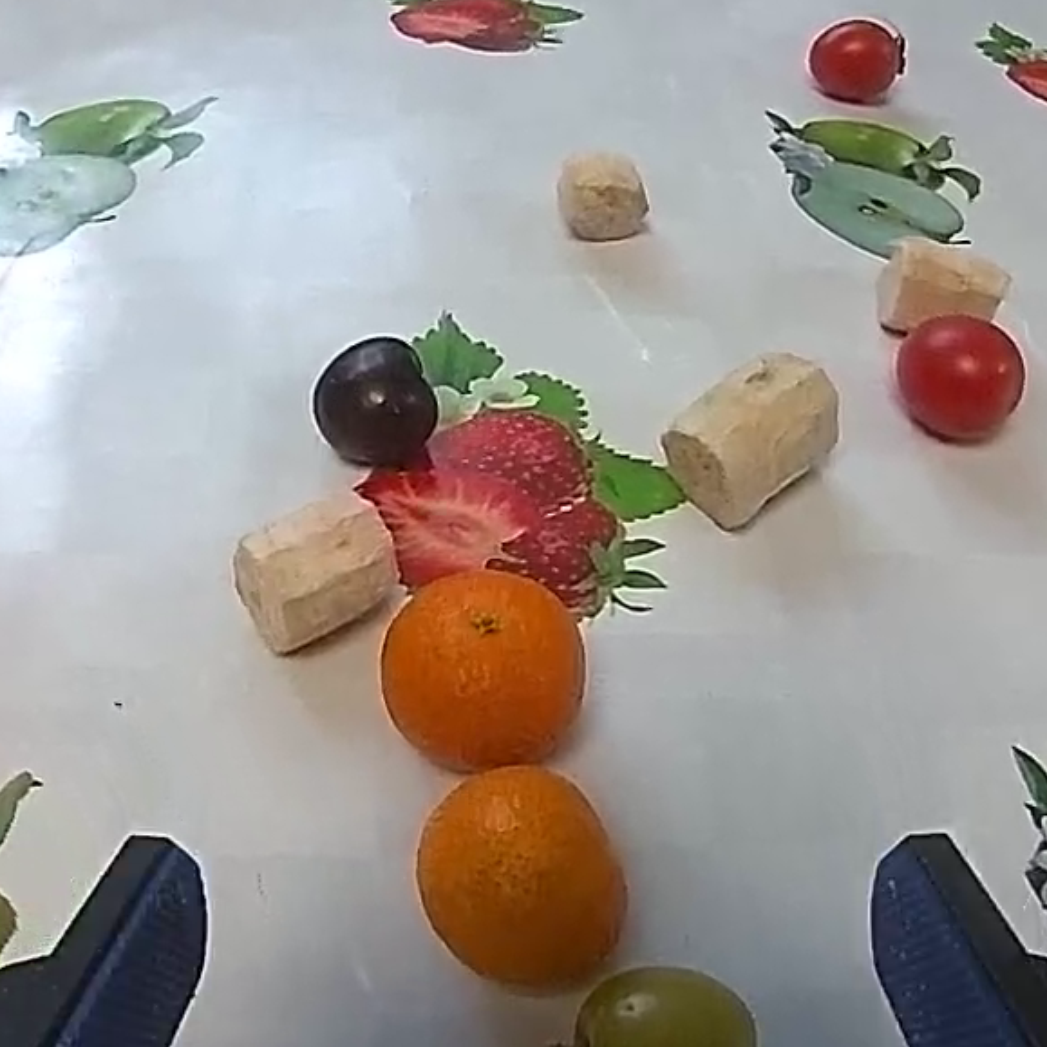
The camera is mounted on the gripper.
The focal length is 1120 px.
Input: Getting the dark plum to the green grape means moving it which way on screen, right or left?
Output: right
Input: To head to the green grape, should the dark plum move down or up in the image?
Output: down
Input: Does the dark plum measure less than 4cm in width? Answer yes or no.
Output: yes
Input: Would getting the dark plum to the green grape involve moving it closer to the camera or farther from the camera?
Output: closer
